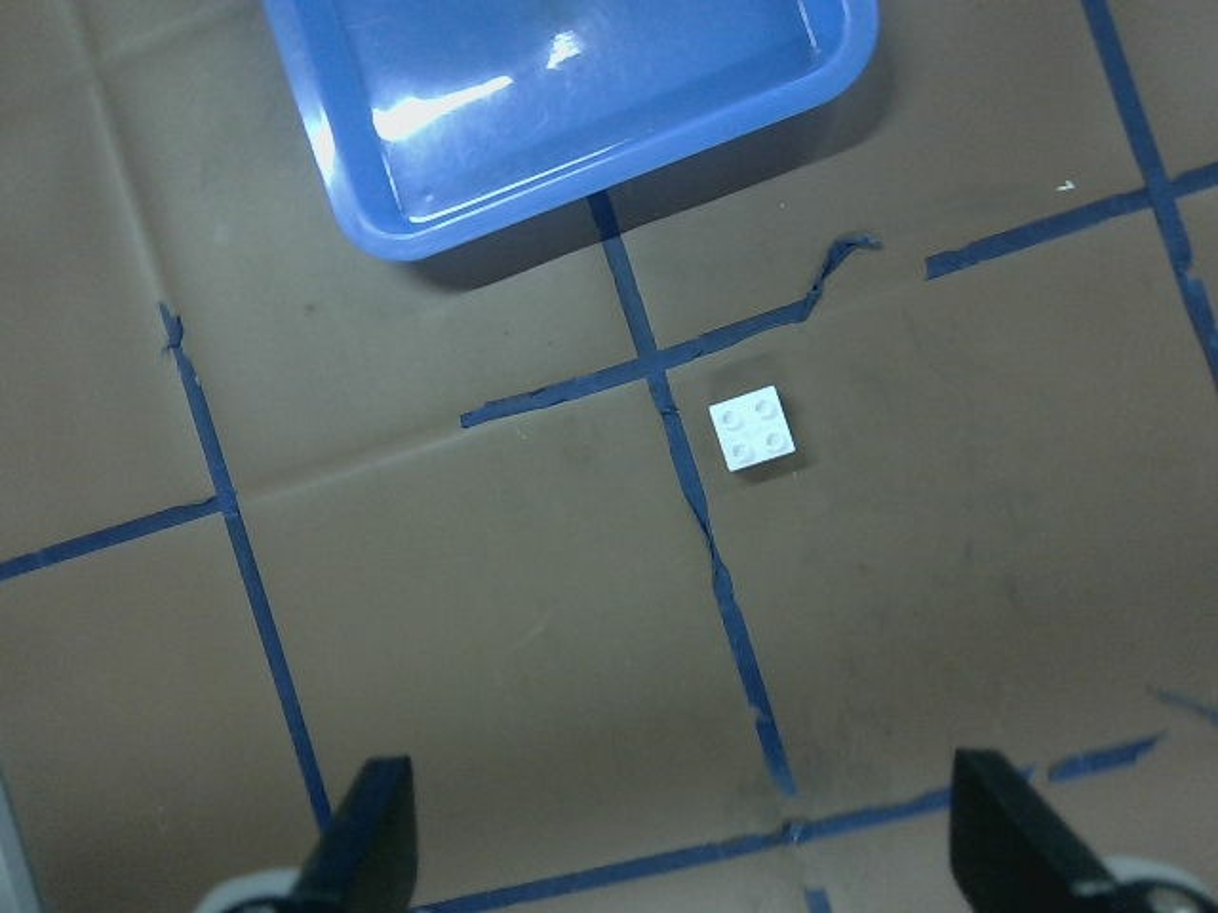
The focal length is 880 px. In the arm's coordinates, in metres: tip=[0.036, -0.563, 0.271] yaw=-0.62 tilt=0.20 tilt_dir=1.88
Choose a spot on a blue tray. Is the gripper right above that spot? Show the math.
Blue tray: pixel (463, 118)
Spot straight below the gripper: (731, 588)
Error right in the picture ≈ -0.129 m
Error up in the picture ≈ 0.238 m
Picture right, in the arm's axes = (cos(yaw), sin(yaw)) = (cos(-0.62), sin(-0.62)) = (0.814, -0.581)
Picture up, in the arm's axes = (-sin(yaw), cos(yaw)) = (0.581, 0.814)
Move = error right · picture right + error up · picture up = -0.129 · (0.814, -0.581) + 0.238 · (0.581, 0.814) = (0.033, 0.269) m
New position = tip + move = (0.036, -0.563) + (0.033, 0.269) = (0.069, -0.294) m
Distance to move = √(0.033² + 0.269²) = 0.271 m
Lined up (within 0.02 m)? 0.271 ≥ 0.02, so no
